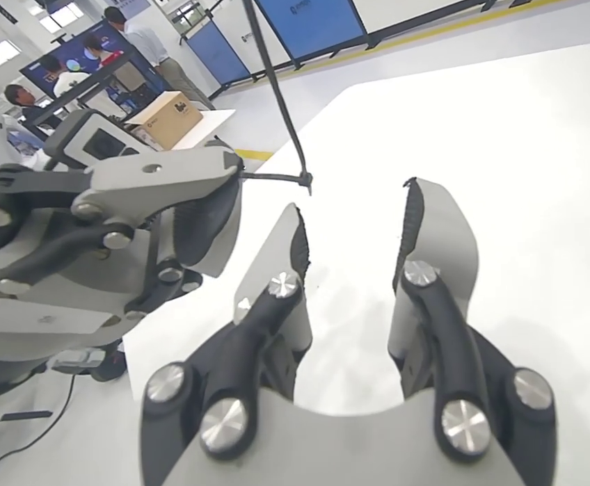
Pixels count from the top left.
The range from the camera to point x=186, y=51 is 449 centimeters.
In this photo, of point x=307, y=390 and point x=281, y=144, the one closer to the camera is point x=307, y=390.
Point x=389, y=247 appears at a camera distance of 28 centimeters.
The direct distance between point x=281, y=144 and point x=389, y=247 works out to 225 centimeters.
The camera depth at point x=487, y=164 is 26 centimeters.
The distance separating point x=97, y=421 and point x=186, y=51 is roughly 449 centimeters.
Along the camera's viewing axis, point x=97, y=421 is 181 centimeters out.
